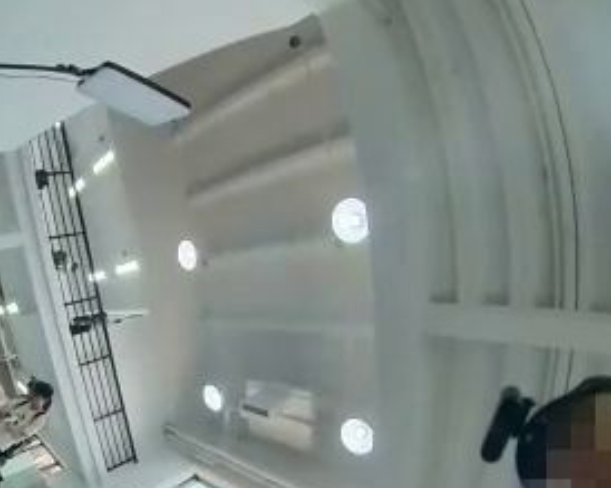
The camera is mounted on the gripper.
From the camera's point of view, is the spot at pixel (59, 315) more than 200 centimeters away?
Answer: Yes.
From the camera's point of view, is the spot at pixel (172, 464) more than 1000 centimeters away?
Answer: No.
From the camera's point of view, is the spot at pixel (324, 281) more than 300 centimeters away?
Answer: Yes.
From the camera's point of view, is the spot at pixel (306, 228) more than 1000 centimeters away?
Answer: No.
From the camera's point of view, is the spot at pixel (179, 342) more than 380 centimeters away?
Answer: Yes.
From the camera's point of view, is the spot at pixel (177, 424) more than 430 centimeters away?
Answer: Yes.
